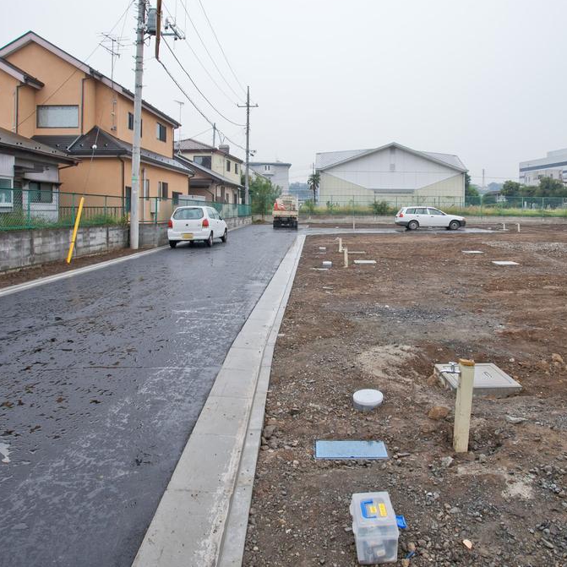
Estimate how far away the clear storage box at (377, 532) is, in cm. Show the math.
Endpoints: (370, 492), (379, 564)
True size ~ 36.8 cm
Size in pixels = sqrt((379 - 370)**2 + (564 - 492)**2) = 73 px
Focal length ~ 500 px
Distance from the camera = focal length * true size / size in pixels = 500 * 36.8 / 73 = 252.1 cm
